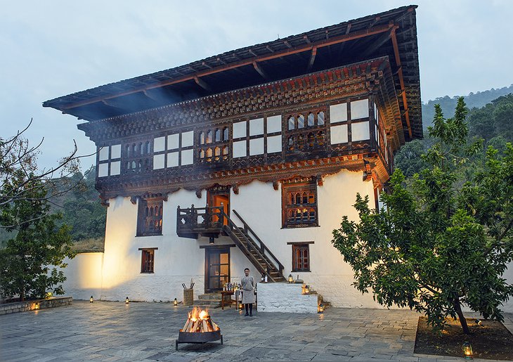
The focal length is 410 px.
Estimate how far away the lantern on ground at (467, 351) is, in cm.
772.7
